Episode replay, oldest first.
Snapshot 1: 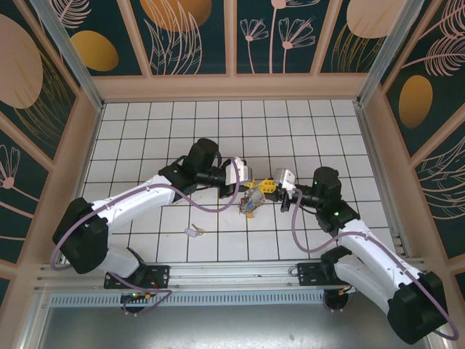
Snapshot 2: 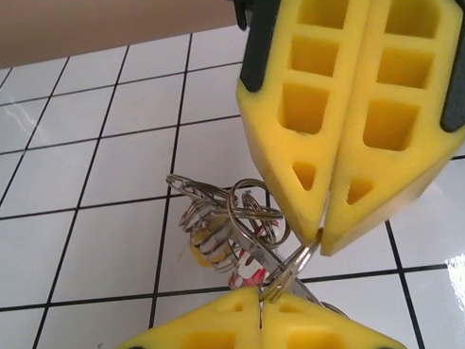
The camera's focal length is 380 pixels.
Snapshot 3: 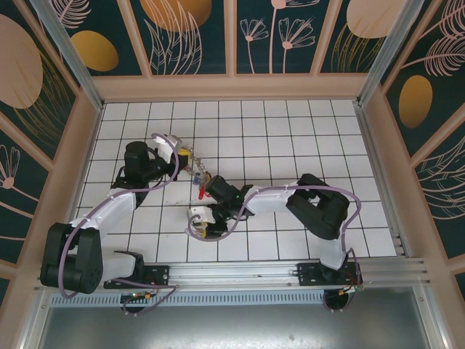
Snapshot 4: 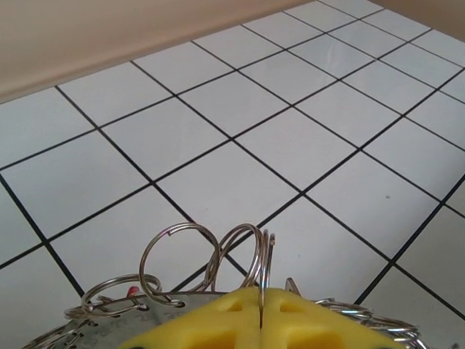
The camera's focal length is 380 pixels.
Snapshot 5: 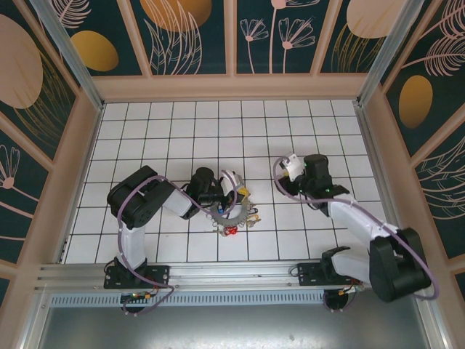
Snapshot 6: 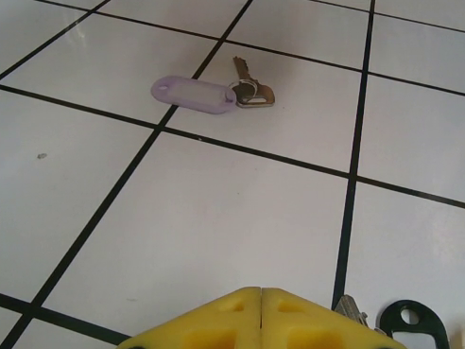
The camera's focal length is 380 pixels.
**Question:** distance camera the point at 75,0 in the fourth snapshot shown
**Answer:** 45.0 cm.

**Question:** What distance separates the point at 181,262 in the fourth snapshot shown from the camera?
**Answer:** Somewhere near 29.7 cm.

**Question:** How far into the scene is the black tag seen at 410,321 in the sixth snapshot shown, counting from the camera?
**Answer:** About 13.1 cm.

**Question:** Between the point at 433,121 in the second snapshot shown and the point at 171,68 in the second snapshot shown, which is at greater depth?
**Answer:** The point at 171,68 in the second snapshot shown is the farther one.

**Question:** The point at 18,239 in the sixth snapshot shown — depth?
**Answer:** Approximately 14.8 cm.

